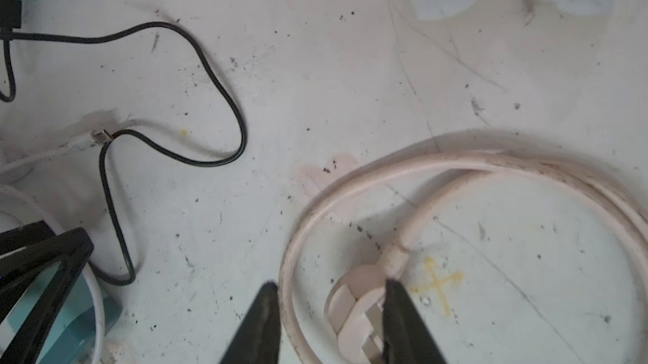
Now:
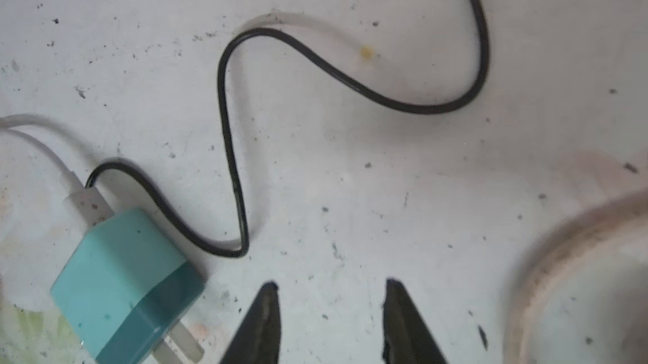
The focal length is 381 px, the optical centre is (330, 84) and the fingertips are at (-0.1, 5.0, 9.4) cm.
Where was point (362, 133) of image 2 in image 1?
[190, 180]
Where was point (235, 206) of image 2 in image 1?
[121, 250]
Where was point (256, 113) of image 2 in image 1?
[128, 181]
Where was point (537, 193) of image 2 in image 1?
[286, 195]
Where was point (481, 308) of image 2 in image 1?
[274, 275]
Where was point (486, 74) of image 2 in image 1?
[246, 134]
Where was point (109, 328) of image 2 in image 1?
[46, 345]
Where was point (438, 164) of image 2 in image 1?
[233, 190]
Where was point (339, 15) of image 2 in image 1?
[166, 112]
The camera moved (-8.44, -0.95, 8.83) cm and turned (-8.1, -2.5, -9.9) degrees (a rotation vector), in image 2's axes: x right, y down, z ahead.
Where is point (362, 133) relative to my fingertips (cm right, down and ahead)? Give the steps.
In image 1: (190, 180)
Lens distortion: small
Corrected for the turn = (190, 180) rotated by (8.1, 2.5, 9.9) degrees = (202, 101)
Parallax in x = 202 - 362 = -160 px
Pixels from centre = 202 - 330 = -128 px
Depth = (focal length * move right - pixels from centre * move ahead) / parallax = (381 * (-8.44) - (-128) * 8.83) / (-160) = (-3215.64 - (-1130.24)) / (-160) = -2085.4 / (-160) = 13.0 cm
Right of the camera = (x - centre x) * depth / focal length = (362 - 330) * 13.0 / 381 = 1.1 cm
Down from the camera = (y - centre y) * depth / focal length = (133 - 84) * 13.0 / 381 = 1.7 cm
Offset = (right, down, depth) - fingertips = (1.1, 1.7, 13.0) - (-0.1, 5.0, 9.4) = (1.2, -3.3, 3.6) cm
Would the fingertips close on that exact spot? no
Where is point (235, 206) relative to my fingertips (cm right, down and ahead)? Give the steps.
In image 1: (121, 250)
Lens distortion: small
Corrected for the turn = (121, 250) rotated by (8.1, 2.5, 9.9) degrees = (131, 153)
Parallax in x = 131 - 235 = -104 px
Pixels from centre = 131 - 330 = -199 px
Depth = (focal length * move right - pixels from centre * move ahead) / parallax = (381 * (-8.44) - (-199) * 8.83) / (-104) = (-3215.64 - (-1757.17)) / (-104) = -1458.47 / (-104) = 14.0 cm
Right of the camera: about -3.5 cm
Down from the camera: about 4.2 cm
Offset = (right, down, depth) - fingertips = (-3.5, 4.2, 14.0) - (-0.1, 5.0, 9.4) = (-3.4, -0.8, 4.6) cm
Would the fingertips close on that exact spot? no
